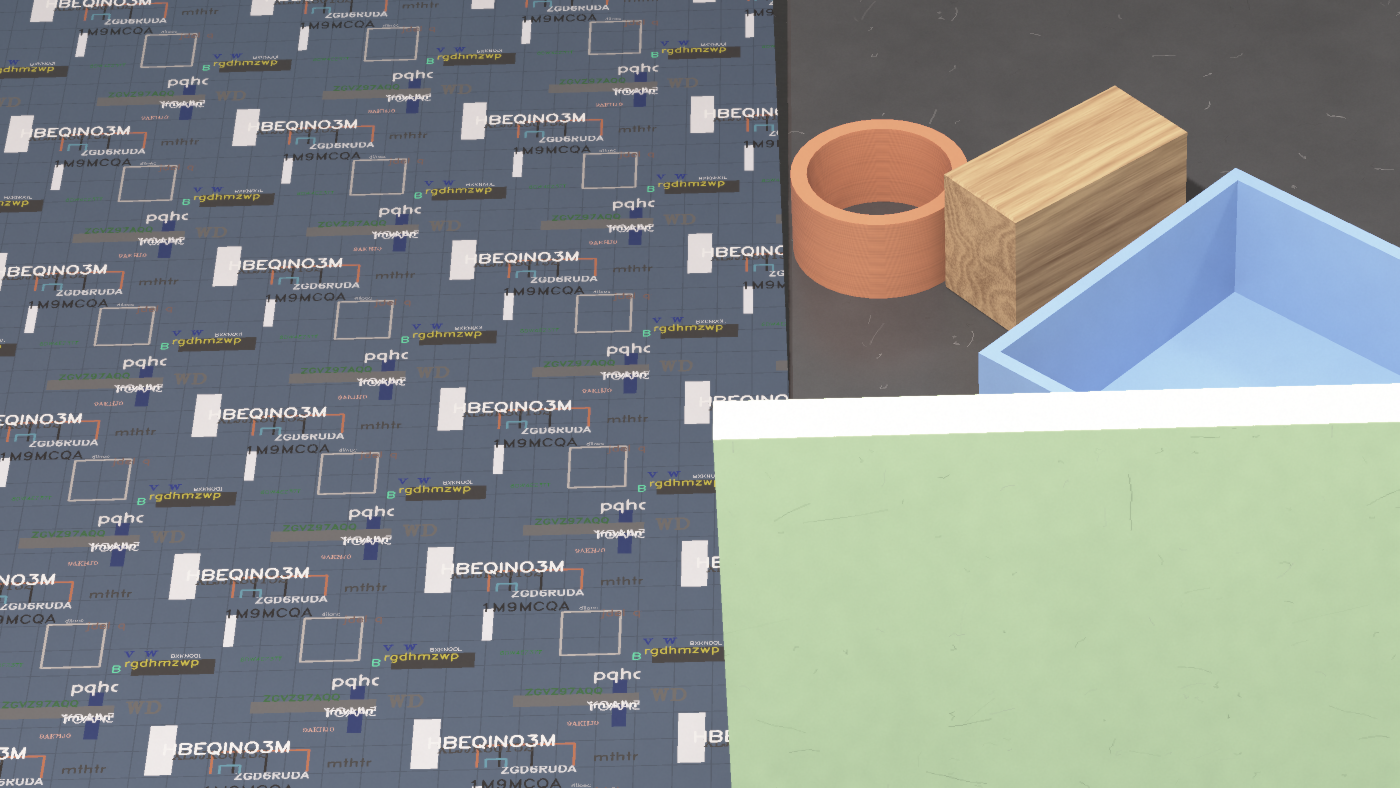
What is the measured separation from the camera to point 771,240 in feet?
12.140

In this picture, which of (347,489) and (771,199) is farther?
(771,199)

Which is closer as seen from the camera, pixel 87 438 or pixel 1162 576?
pixel 1162 576

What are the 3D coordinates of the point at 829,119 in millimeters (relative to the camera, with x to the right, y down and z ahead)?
(71, -150, 2772)

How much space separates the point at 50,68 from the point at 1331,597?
231.5 centimetres

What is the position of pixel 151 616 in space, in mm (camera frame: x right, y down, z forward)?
(-368, 149, 3404)

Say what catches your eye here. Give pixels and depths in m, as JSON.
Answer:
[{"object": "block", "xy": [1059, 203], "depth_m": 2.584}]

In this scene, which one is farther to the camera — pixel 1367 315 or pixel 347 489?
pixel 347 489

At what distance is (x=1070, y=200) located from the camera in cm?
258.9

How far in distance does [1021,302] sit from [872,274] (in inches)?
3.28

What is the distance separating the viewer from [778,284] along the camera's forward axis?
3.659 metres

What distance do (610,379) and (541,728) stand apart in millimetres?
363

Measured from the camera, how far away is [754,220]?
3.720 metres

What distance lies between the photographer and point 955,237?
2.621 m

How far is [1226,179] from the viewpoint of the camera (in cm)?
258.8

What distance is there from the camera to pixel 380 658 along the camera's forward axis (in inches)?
132.34

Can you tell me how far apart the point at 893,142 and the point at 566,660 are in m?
0.759

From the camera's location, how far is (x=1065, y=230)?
2.598 meters
